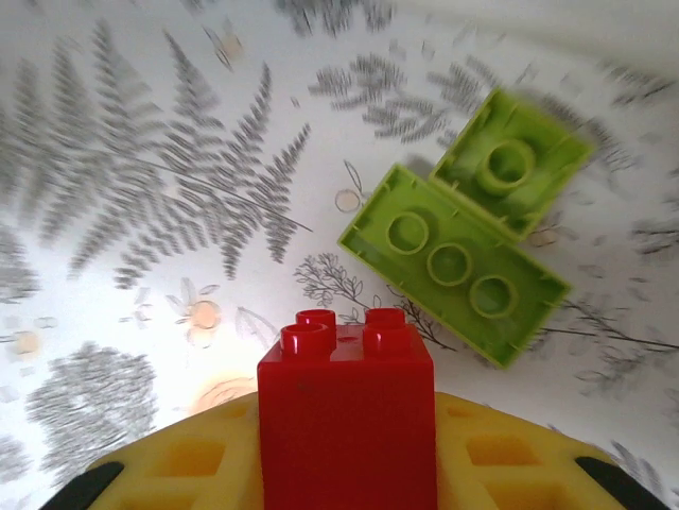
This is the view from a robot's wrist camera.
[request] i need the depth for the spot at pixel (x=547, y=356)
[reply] 13 cm
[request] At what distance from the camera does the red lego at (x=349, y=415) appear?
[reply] 7 cm
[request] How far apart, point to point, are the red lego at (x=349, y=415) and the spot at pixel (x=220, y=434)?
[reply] 2 cm
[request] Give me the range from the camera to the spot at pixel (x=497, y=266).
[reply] 12 cm
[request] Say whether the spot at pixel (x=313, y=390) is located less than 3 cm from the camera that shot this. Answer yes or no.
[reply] no
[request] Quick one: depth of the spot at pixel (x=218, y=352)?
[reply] 15 cm
